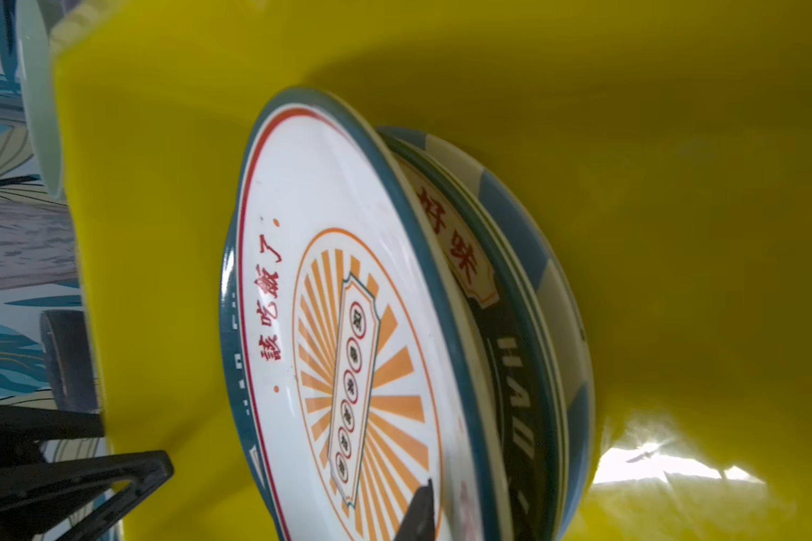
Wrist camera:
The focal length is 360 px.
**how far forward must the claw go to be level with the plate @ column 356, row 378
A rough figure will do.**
0.05 metres

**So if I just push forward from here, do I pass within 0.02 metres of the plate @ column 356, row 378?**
No

